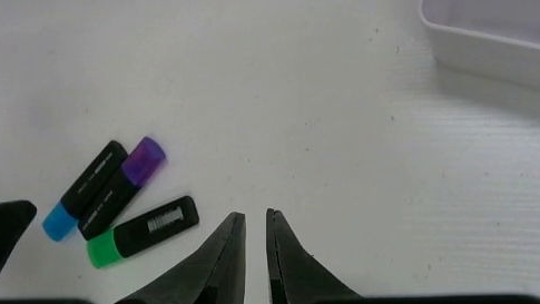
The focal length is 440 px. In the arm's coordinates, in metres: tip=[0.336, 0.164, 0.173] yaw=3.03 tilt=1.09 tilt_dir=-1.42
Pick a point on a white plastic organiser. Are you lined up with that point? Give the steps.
White plastic organiser: pixel (522, 7)
Where the gripper would land if lowered straight down: (367, 226)
Error right in the image ≈ 0.097 m
Error up in the image ≈ 0.117 m
Image right, in the arm's axes = (cos(yaw), sin(yaw)) = (cos(3.03), sin(3.03)) = (-0.994, 0.111)
Image up, in the arm's axes = (-sin(yaw), cos(yaw)) = (-0.111, -0.994)
Move = error right × image right + error up × image up = 0.097 × (-0.994, 0.111) + 0.117 × (-0.111, -0.994) = (-0.109, -0.106) m
Target = tip + move = (0.336, 0.164) + (-0.109, -0.106) = (0.227, 0.058) m
Distance to move = √((-0.109)² + (-0.106)²) = 0.152 m
Lined up (within 0.02 m)? 0.152 ≥ 0.02, so no
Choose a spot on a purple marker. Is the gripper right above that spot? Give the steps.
Purple marker: pixel (144, 160)
Where the gripper would land if lowered straight down: (367, 226)
Error right in the image ≈ -0.168 m
Error up in the image ≈ 0.053 m
Image right, in the arm's axes = (cos(yaw), sin(yaw)) = (cos(3.03), sin(3.03)) = (-0.994, 0.111)
Image up, in the arm's axes = (-sin(yaw), cos(yaw)) = (-0.111, -0.994)
Move = error right × image right + error up × image up = -0.168 × (-0.994, 0.111) + 0.053 × (-0.111, -0.994) = (0.161, -0.071) m
Target = tip + move = (0.336, 0.164) + (0.161, -0.071) = (0.497, 0.093) m
Distance to move = √(0.161² + (-0.071)²) = 0.176 m
Lined up (within 0.02 m)? 0.176 ≥ 0.02, so no
